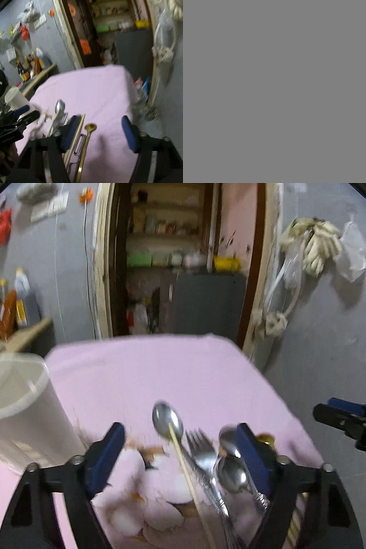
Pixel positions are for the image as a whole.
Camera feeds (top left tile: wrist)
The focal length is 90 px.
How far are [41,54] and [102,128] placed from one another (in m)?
0.84

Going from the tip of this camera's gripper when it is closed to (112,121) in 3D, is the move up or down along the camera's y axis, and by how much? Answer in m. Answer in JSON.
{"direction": "down", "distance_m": 0.026}

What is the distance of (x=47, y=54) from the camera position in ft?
2.47

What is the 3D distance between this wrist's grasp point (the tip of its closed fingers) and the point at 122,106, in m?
0.10

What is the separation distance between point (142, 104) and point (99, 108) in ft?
3.18

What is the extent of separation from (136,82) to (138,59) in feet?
1.09

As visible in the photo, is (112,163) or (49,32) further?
(49,32)

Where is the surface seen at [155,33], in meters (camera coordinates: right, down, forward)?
(0.358, -0.347, 0.307)

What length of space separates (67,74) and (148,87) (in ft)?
2.98

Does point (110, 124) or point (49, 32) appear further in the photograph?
point (49, 32)

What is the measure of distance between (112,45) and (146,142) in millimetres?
1715

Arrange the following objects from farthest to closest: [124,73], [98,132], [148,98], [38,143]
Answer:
[148,98], [124,73], [98,132], [38,143]

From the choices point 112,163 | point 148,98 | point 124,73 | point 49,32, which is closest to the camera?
point 112,163

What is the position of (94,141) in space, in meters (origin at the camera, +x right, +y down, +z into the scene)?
(0.004, 0.103, 0.157)

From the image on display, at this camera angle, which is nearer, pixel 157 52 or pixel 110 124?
pixel 110 124

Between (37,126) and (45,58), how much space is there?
0.71m

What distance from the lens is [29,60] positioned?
791 mm

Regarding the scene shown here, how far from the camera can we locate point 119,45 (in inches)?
33.61

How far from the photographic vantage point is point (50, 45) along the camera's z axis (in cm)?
68.0

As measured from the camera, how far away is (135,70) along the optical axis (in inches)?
39.40

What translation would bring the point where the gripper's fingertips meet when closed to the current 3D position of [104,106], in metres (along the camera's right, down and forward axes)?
(0.022, -0.002, 0.096)

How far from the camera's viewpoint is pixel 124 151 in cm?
12.5

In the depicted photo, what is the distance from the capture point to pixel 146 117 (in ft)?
2.65

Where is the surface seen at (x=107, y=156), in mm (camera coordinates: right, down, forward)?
(27, 120, 124)

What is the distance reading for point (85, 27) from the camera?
1.14 meters

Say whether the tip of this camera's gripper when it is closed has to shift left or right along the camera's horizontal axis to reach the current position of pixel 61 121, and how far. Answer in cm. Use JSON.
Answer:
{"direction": "left", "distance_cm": 9.8}

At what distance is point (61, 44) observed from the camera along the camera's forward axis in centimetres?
66.2
